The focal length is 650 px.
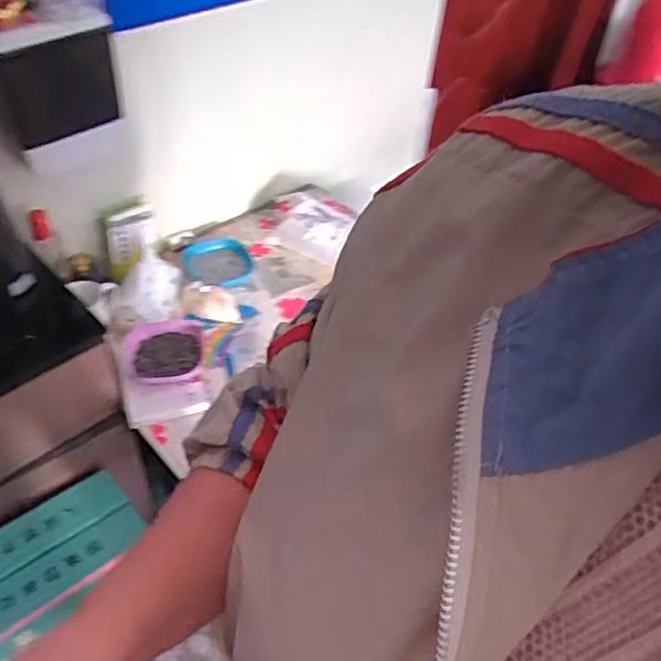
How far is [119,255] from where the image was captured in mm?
1263

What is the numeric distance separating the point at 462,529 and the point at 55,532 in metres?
0.979

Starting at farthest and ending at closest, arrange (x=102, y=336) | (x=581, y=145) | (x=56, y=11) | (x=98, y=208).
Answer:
(x=98, y=208) → (x=102, y=336) → (x=56, y=11) → (x=581, y=145)

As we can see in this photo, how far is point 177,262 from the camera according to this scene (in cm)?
135.8

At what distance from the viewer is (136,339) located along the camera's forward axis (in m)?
1.152

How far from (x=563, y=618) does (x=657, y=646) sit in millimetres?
27

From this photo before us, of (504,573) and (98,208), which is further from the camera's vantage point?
(98,208)

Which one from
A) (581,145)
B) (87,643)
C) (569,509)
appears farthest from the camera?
(87,643)

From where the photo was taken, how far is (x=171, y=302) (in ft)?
4.140

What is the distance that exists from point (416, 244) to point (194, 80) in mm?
1077

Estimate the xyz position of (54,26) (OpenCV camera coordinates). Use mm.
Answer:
(-374, -411, 876)

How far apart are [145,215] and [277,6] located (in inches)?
19.25

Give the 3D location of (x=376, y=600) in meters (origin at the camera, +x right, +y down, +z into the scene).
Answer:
(0.017, 0.099, 0.238)

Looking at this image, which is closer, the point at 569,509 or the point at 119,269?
the point at 569,509

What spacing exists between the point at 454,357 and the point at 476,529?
66 mm

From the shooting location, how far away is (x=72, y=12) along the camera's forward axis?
0.875 metres

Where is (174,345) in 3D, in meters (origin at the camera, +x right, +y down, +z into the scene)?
(-0.277, 0.026, 1.154)

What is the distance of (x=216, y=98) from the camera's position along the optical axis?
1286mm

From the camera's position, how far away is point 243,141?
1.426m

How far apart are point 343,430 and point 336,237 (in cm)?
114.5

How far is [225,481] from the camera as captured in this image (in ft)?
1.284

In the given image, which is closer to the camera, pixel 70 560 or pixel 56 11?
pixel 56 11

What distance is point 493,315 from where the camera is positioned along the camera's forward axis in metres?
0.232
